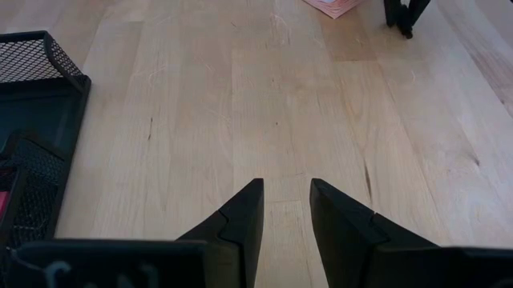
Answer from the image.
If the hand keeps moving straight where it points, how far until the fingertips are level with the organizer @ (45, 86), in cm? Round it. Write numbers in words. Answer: Thirteen centimetres
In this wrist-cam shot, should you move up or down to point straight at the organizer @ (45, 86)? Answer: Up
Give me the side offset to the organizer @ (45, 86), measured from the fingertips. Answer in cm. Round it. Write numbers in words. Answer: Left by twenty centimetres
